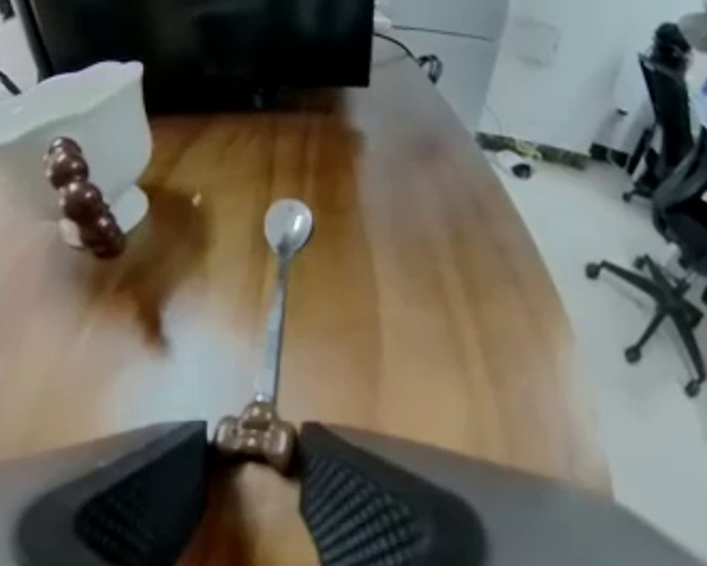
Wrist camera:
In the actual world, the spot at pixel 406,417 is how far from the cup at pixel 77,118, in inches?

6.9 in

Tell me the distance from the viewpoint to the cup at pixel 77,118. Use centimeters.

8.7 cm

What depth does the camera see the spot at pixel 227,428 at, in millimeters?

109 mm

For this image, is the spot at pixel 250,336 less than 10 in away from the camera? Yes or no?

yes

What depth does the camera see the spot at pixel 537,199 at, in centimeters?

164.2 cm

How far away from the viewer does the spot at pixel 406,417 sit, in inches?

4.6 in

